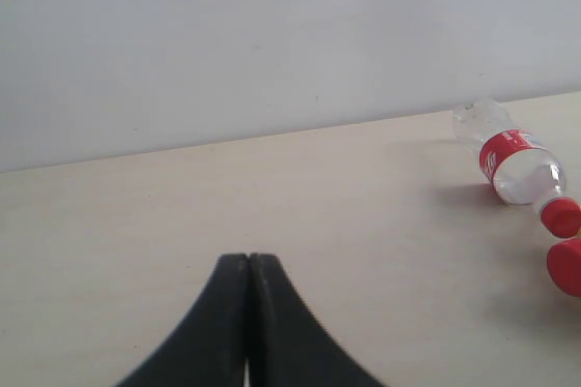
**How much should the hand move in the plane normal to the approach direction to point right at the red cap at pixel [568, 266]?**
Right: 23.2 cm; down: 13.5 cm

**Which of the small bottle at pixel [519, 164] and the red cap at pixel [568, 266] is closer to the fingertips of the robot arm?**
The red cap

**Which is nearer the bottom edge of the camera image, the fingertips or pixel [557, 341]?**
Pixel [557, 341]

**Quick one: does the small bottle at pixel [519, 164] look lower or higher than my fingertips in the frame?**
Higher

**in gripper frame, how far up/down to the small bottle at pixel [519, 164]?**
Down: 10.5 cm

